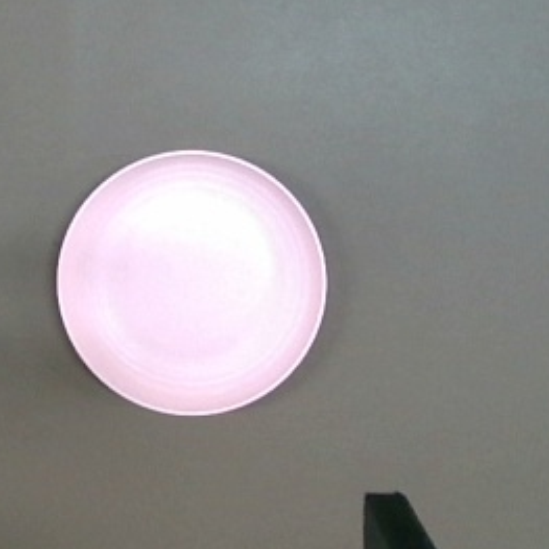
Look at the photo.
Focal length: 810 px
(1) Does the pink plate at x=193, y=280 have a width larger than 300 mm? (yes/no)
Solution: No.
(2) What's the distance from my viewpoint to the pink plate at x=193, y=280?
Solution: 0.604 m.
